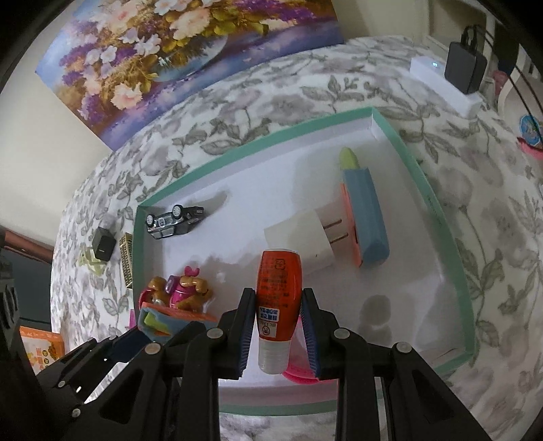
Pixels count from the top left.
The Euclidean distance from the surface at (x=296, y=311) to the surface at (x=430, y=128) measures 0.238 meters.
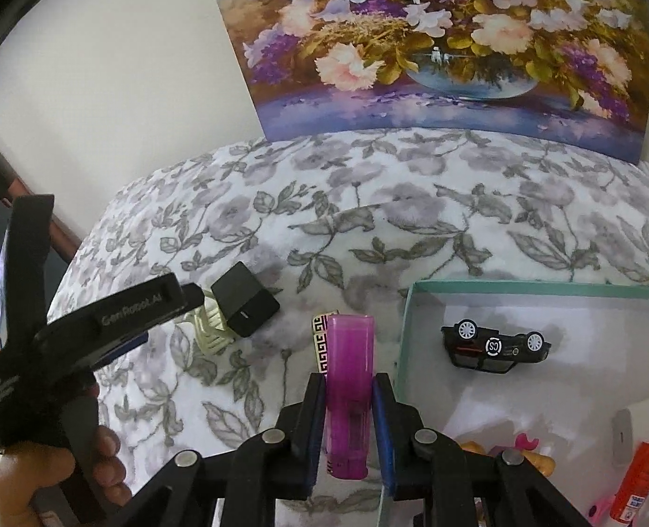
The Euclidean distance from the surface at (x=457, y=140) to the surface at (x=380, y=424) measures 0.348 meters.
